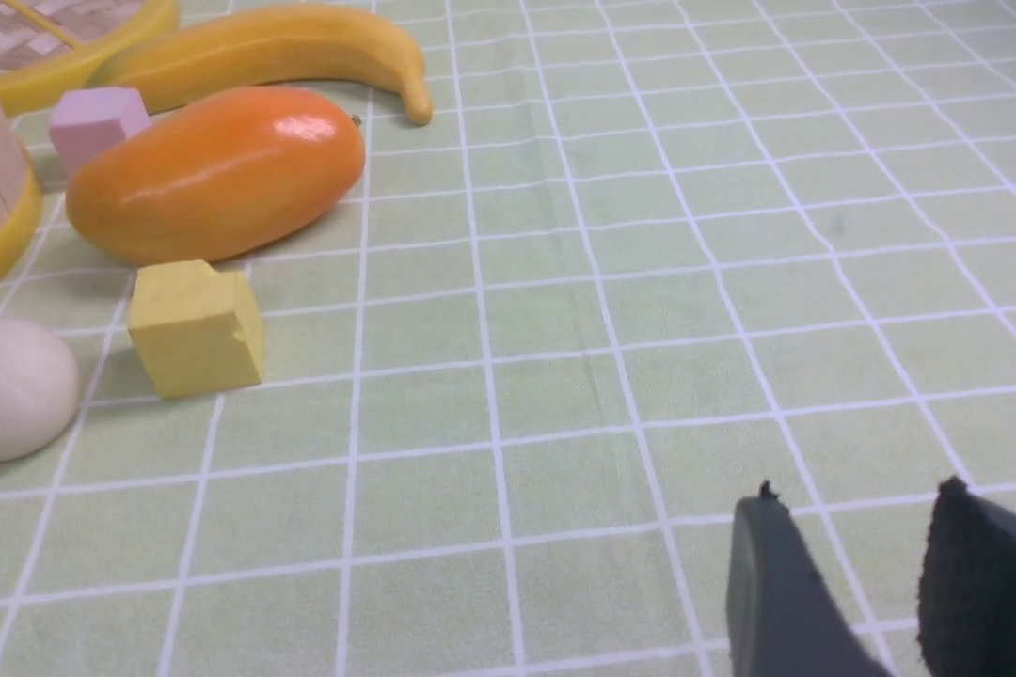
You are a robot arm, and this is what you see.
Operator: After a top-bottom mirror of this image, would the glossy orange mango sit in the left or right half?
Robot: left
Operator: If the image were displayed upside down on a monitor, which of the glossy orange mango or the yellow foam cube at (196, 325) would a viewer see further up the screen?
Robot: the yellow foam cube
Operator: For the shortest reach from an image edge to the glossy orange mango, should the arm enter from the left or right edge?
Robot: left
